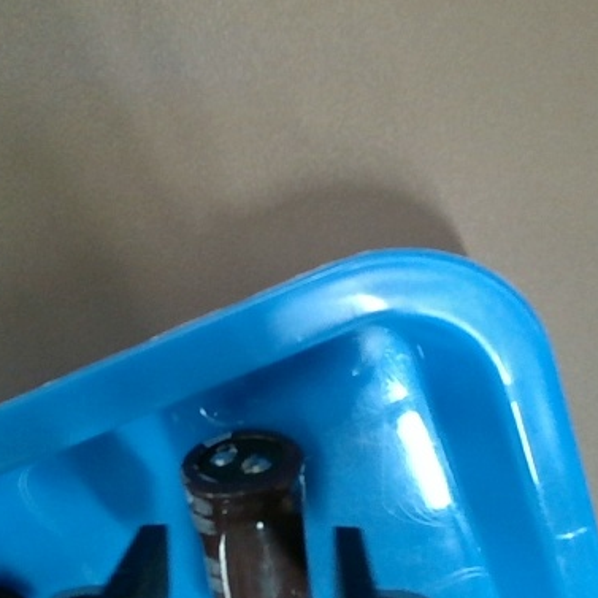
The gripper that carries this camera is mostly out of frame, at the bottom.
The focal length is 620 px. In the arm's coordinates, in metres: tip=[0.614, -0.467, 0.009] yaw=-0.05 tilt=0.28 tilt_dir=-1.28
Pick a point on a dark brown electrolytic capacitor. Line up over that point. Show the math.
Dark brown electrolytic capacitor: at (241, 476)
Where the gripper would land: (248, 581)
Offset right in the image: about 0.000 m
Offset up in the image: about 0.037 m
Image right, in the arm's axes = (cos(yaw), sin(yaw)) = (cos(-0.05), sin(-0.05)) = (0.999, -0.050)
Image up, in the arm's axes = (-sin(yaw), cos(yaw)) = (0.050, 0.999)
Move = offset right * image right + offset up * image up = 0.000 * (0.999, -0.050) + 0.037 * (0.050, 0.999) = (0.002, 0.037) m
New position = tip + move = (0.614, -0.467) + (0.002, 0.037) = (0.616, -0.430) m
Length of the move = sqrt(0.002^2 + 0.037^2) = 0.037 m
Already lined up (within 0.02 m)? 0.037 >= 0.02, so no
